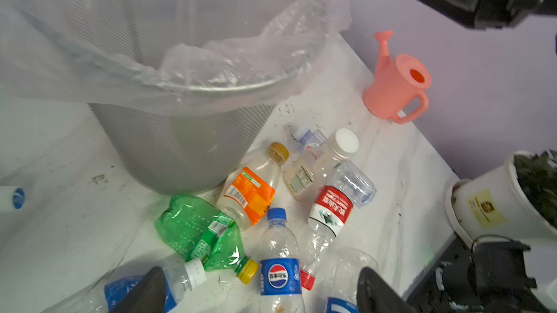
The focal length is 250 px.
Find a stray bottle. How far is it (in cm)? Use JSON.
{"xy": [281, 308], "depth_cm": 31.7}
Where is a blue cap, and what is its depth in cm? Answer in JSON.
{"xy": [276, 213], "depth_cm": 38.9}
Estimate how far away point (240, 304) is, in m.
0.351
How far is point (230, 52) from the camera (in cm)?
18.6
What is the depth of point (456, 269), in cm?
42.6
